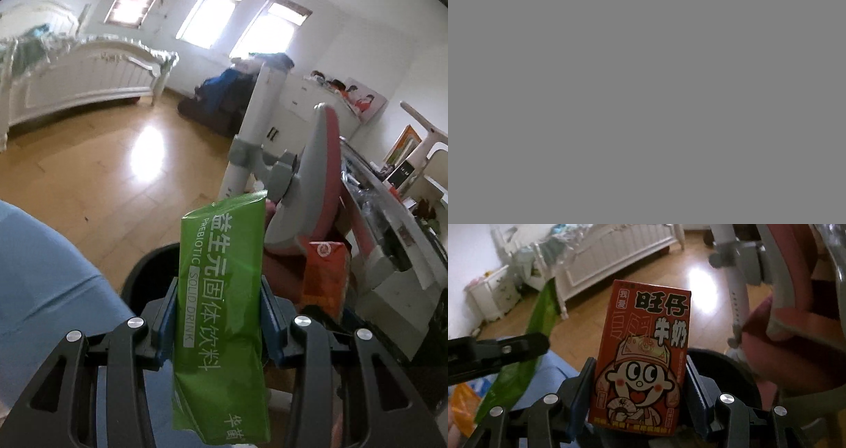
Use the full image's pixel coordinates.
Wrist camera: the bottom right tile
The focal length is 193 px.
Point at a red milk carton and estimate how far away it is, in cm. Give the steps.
Location: (641, 357)
Edge pixels: (599, 351), (685, 365)
Size in the image = √((685 − 599)² + (365 − 351)²) = 87 px
Physical size ≈ 4.9 cm
Depth = focal length × physical size ÷ size in the image = 193 × 4.9 ÷ 87 = 10.9 cm
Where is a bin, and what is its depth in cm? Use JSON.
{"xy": [734, 370], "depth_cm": 30.1}
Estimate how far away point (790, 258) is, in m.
0.218
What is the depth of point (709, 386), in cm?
8.8
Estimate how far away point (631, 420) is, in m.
0.094
